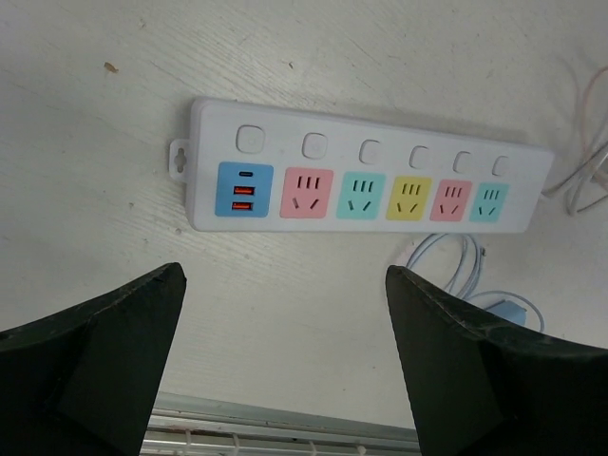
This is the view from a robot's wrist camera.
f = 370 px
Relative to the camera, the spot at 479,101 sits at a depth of 30.3 cm.
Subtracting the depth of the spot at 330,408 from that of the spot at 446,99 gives -9.2 cm.
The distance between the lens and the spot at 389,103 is 27.4 cm.
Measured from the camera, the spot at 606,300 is 51.1 cm away.
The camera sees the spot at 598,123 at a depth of 36.7 cm.
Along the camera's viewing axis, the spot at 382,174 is 26.0 cm out.
